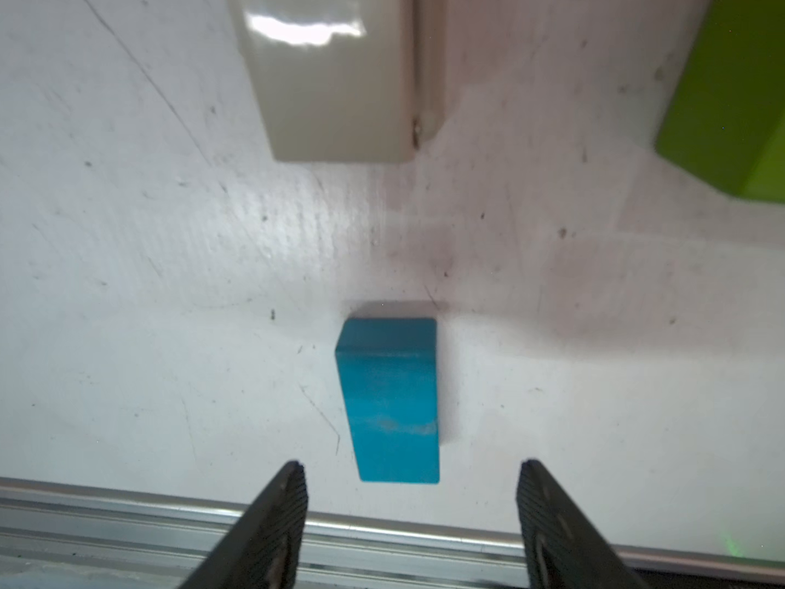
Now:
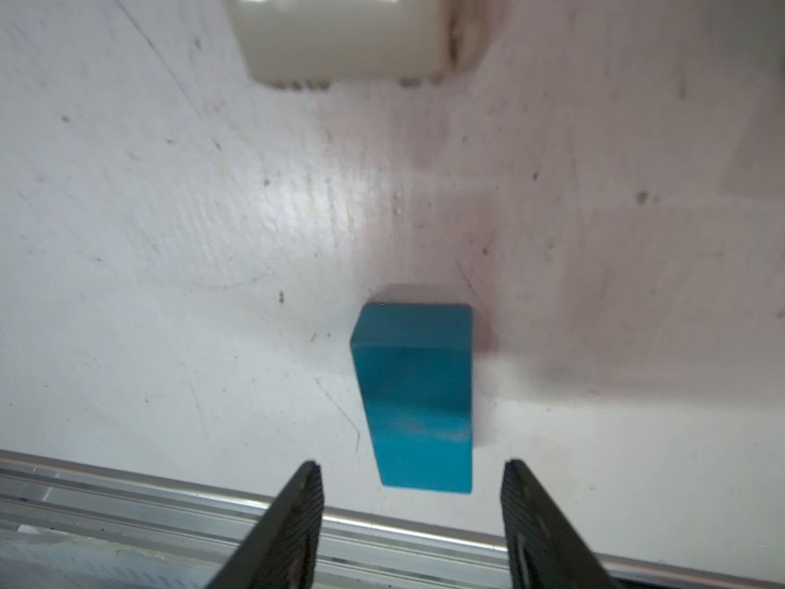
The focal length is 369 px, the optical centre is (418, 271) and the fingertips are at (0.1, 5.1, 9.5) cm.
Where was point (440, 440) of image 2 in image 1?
[412, 435]
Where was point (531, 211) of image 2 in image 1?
[480, 243]
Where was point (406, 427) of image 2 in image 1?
[383, 424]
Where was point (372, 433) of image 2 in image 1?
[352, 434]
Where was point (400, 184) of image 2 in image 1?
[376, 221]
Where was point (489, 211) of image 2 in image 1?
[448, 242]
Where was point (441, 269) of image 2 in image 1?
[411, 289]
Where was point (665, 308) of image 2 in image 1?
[588, 318]
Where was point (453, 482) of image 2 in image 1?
[424, 475]
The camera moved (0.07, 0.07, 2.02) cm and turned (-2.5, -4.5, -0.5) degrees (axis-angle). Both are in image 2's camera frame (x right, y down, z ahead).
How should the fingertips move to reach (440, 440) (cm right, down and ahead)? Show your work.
Match in image 1: (412, 435)
Lens distortion: small
With the camera's turn undone = (412, 435) rotated by (2.5, 4.5, 0.5) degrees = (440, 416)
Disparity in y = 416 - 440 = -24 px
Pixels from centre = 416 - 271 = 145 px
Depth = (focal length × move down - pixels from centre × move ahead) / disparity = (369 × 0.07 - 145 × 2.02) / (-24) = (25.83 - 292.9) / (-24) = -267.07 / (-24) = 11.1 cm
Right of the camera ≈ 0.7 cm
Down from the camera ≈ 4.8 cm
Offset = (right, down, depth) - fingertips = (0.7, 4.8, 11.1) - (0.1, 5.1, 9.5) = (0.6, -0.3, 1.6) cm
Between the fingers? no
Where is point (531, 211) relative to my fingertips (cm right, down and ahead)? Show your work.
Match in image 1: (480, 243)
Lens distortion: small
With the camera's turn undone = (480, 243) rotated by (2.5, 4.5, 0.5) degrees = (511, 227)
Disparity in x = 511 - 531 = -20 px
Pixels from centre = 511 - 418 = 93 px
Depth = (focal length × move right - pixels from centre × move ahead) / disparity = (369 × 0.07 - 93 × 2.02) / (-20) = (25.83 - 187.86) / (-20) = -162.03 / (-20) = 8.1 cm
Right of the camera = (x - centre x) × depth / focal length = (531 - 418) × 8.1 / 369 = 2.5 cm
Down from the camera = (y - centre y) × depth / focal length = (211 - 271) × 8.1 / 369 = -1.3 cm
Offset = (right, down, depth) - fingertips = (2.5, -1.3, 8.1) - (0.1, 5.1, 9.5) = (2.4, -6.4, -1.4) cm
Between the fingers? no
